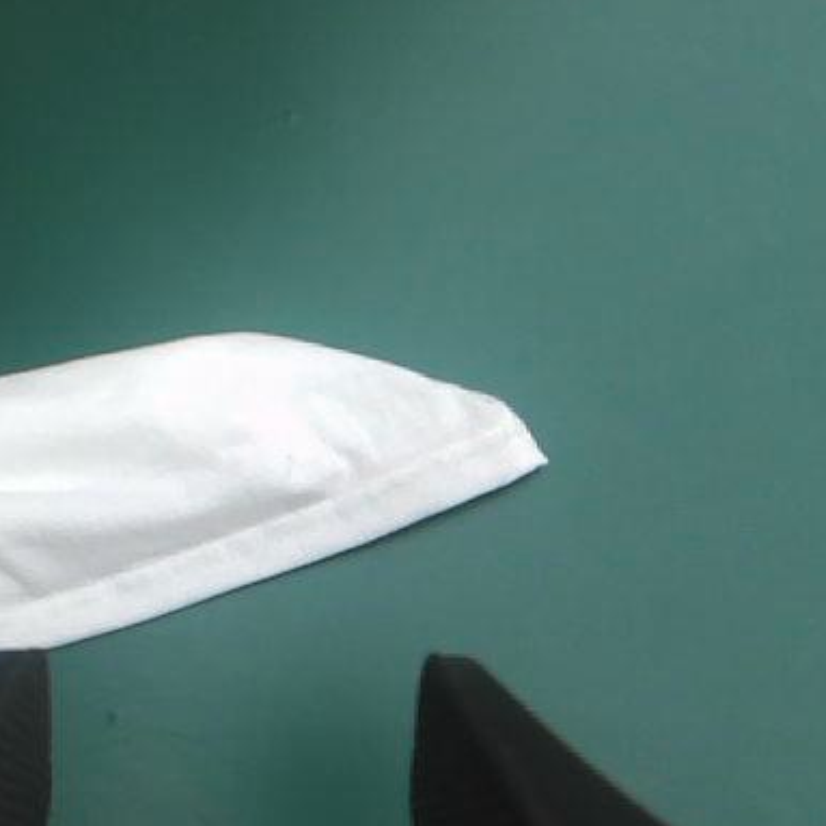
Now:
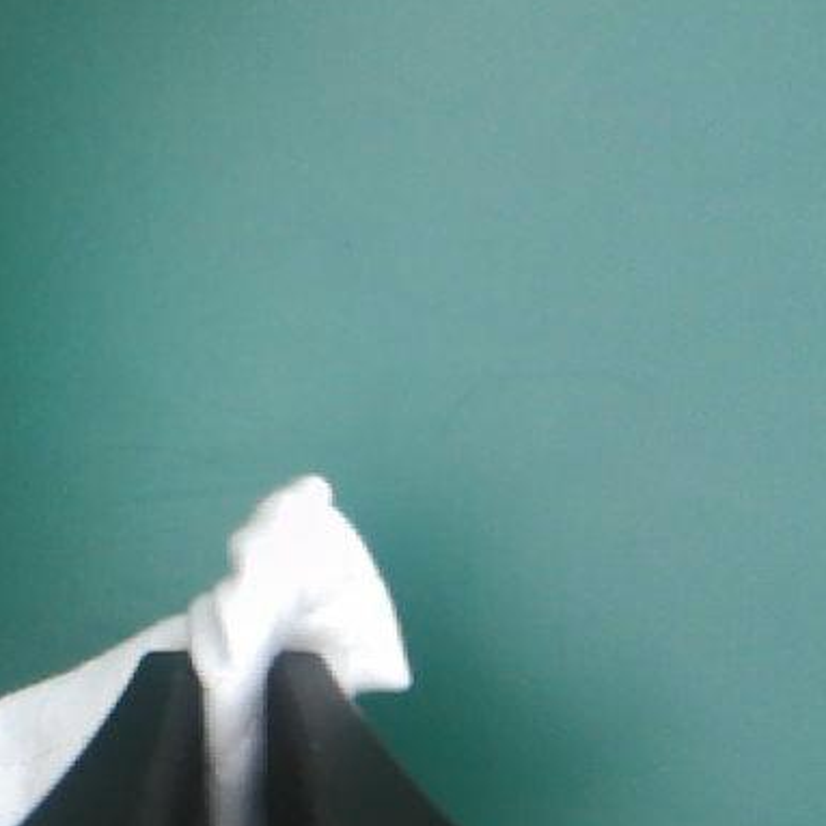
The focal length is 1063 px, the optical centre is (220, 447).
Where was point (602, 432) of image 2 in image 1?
[510, 517]
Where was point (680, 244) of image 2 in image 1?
[556, 429]
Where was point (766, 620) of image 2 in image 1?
[581, 618]
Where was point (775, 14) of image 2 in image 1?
[612, 323]
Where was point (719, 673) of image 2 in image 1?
[556, 642]
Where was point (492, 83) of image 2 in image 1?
[470, 337]
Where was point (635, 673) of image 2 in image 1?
[514, 638]
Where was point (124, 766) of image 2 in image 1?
on the gripper
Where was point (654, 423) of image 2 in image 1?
[535, 515]
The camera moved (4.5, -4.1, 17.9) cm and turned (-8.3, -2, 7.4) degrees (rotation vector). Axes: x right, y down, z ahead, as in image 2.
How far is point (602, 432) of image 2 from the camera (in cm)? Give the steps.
Same point in image 1: (510, 517)
Lens distortion: small
Without the rotation = (510, 517) rotated by (8.3, 2, -7.4) degrees = (548, 322)
Disparity in y = 322 − 432 = -110 px
Pixels from centre = 322 − 447 = -125 px
Depth = (focal length × move down − pixels from centre × move ahead) ÷ disparity = (1063 × (-4.1) − (-125) × 17.9) ÷ (-110) = (-4358.3 − (-2237.5)) ÷ (-110) = -2120.8 ÷ (-110) = 19.3 cm
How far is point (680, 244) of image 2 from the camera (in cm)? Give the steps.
Same point in image 1: (556, 429)
Lens distortion: small
Without the rotation = (556, 429) rotated by (8.3, 2, -7.4) degrees = (588, 226)
Disparity in x = 588 − 680 = -92 px
Pixels from centre = 588 − 220 = 368 px
Depth = (focal length × move right − pixels from centre × move ahead) ÷ disparity = (1063 × 4.5 − 368 × 17.9) ÷ (-92) = (4783.5 − 6587.2) ÷ (-92) = -1803.7 ÷ (-92) = 19.6 cm
